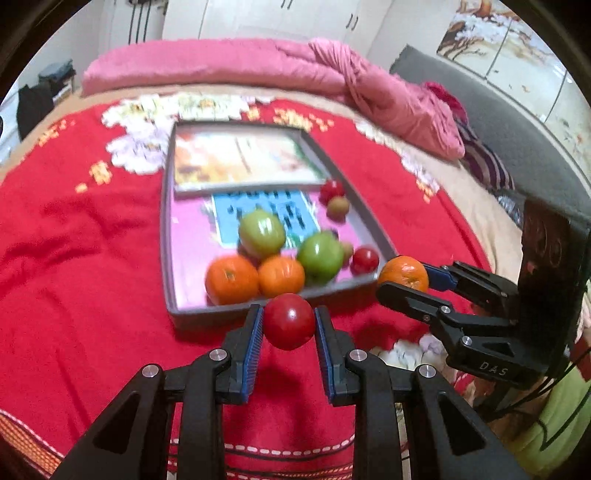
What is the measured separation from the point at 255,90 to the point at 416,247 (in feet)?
1.986

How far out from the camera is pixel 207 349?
0.499ft

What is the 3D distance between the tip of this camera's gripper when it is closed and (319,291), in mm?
50

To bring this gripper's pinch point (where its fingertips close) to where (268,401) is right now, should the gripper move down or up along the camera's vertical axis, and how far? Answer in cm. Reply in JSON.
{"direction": "down", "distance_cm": 7.8}

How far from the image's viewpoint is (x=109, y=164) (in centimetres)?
21.4

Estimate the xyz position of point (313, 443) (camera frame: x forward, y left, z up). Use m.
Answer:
(0.134, -0.018, -0.152)

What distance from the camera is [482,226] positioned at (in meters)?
0.453

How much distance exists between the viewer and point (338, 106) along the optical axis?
25.31 inches

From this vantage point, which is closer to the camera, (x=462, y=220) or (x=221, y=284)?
(x=221, y=284)

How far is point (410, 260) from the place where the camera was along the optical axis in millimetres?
155

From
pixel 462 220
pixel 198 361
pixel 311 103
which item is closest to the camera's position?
pixel 198 361

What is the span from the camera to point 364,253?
0.225 metres

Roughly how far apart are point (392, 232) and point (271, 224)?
191mm

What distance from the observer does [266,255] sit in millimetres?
194

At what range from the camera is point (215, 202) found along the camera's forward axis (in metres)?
0.238

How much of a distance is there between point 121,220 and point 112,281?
0.229 ft

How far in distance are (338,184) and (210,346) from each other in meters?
0.238

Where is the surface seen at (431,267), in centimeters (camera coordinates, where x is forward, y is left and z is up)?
(16.3, -11.6, -1.2)

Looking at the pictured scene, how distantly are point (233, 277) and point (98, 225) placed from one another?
173mm

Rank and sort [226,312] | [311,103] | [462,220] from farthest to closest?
1. [311,103]
2. [462,220]
3. [226,312]

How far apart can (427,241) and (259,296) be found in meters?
0.286

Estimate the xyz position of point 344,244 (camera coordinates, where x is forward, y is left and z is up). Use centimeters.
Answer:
(23.1, -5.5, 0.9)

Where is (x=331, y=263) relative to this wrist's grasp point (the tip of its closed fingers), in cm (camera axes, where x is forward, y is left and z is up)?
(6.1, -3.5, 2.6)

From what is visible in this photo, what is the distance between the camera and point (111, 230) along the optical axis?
0.181 m

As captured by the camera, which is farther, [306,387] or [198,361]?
[306,387]

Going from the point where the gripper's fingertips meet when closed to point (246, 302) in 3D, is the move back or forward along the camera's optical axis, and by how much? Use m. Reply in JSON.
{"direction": "forward", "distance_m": 0.028}

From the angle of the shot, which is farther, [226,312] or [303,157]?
[303,157]
